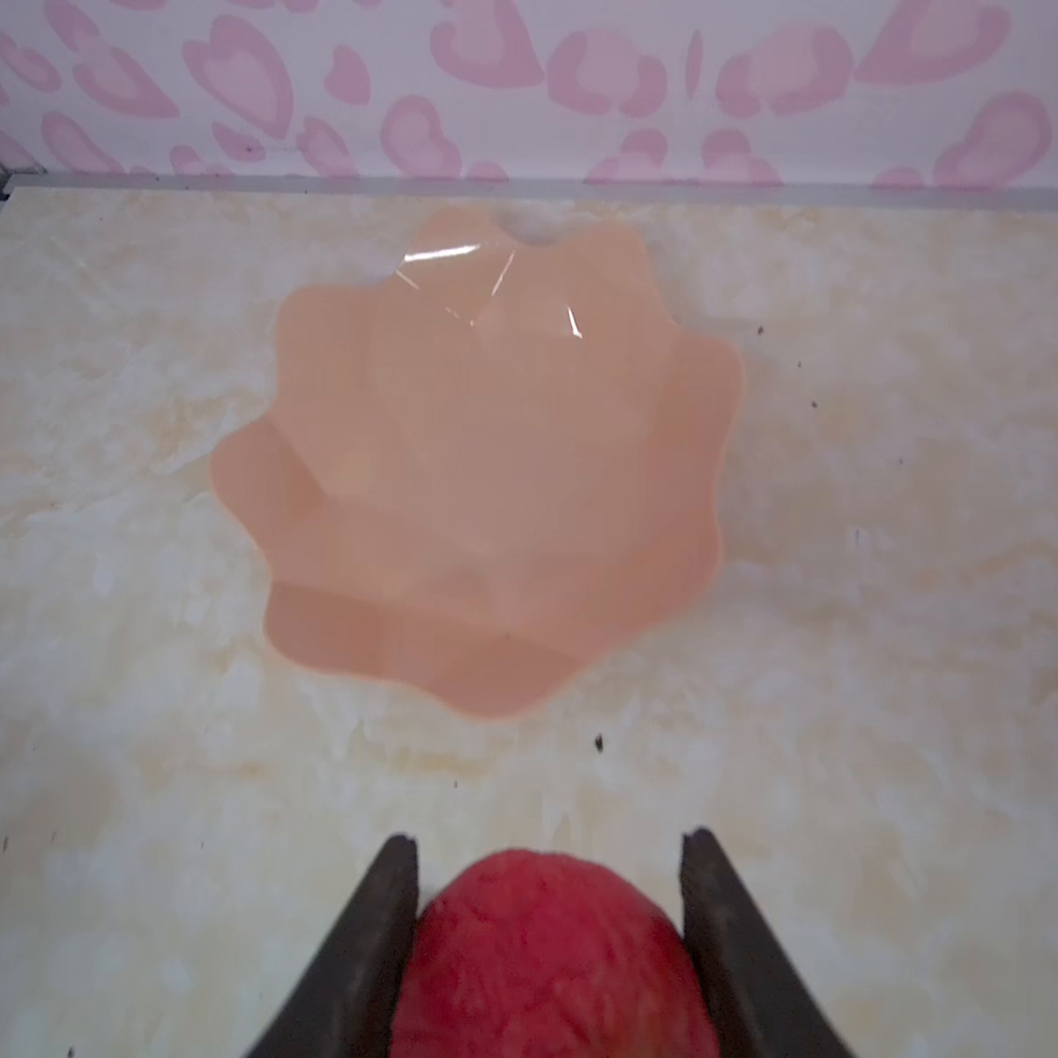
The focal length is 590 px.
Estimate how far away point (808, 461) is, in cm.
32.1
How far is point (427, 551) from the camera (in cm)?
31.7
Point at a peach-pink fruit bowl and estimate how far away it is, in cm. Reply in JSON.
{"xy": [467, 487], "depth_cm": 33.3}
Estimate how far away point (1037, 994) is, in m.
0.233
